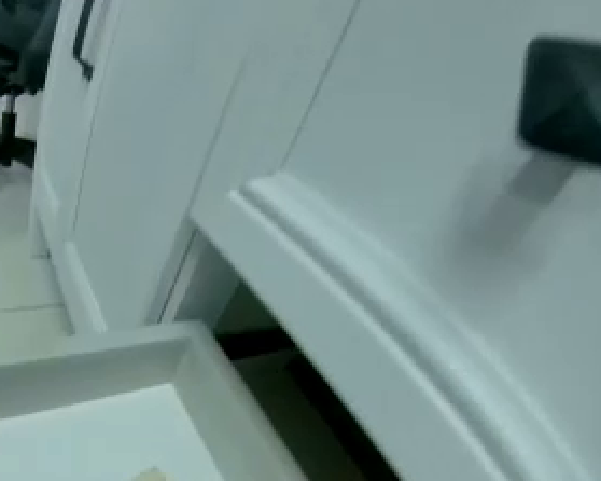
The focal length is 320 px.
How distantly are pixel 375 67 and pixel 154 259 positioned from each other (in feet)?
0.611

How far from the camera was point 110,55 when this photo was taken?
297mm

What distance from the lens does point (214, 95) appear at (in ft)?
0.603

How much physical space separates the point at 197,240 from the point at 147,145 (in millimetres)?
95

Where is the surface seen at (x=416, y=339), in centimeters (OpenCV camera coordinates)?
(3.9, 3.0, 10.8)

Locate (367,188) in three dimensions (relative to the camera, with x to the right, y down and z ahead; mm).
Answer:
(24, -19, 126)

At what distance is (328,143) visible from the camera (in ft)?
0.450

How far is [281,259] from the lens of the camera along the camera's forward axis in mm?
145

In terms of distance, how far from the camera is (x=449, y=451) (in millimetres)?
92

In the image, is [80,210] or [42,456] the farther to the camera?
[80,210]

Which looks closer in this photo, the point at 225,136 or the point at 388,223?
the point at 388,223

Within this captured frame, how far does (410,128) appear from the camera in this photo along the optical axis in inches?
4.58

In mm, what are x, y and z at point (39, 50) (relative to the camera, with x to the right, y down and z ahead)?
(-558, -508, 600)

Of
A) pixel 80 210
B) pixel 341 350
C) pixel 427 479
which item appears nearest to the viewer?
pixel 427 479

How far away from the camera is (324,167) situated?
0.453ft

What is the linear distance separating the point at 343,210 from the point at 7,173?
4.288 ft

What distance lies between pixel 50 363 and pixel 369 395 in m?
0.173

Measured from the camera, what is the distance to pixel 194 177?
194 mm

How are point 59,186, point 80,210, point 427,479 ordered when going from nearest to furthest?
point 427,479, point 80,210, point 59,186

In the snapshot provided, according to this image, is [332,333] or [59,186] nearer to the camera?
[332,333]

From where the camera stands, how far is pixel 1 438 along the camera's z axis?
4.48 inches

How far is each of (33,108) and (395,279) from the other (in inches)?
76.40
